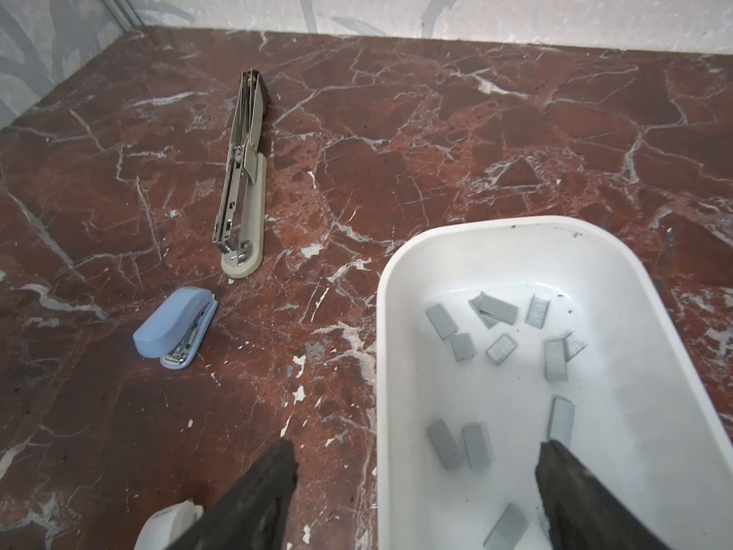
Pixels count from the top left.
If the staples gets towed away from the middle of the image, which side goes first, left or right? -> right
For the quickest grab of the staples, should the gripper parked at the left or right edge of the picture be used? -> right
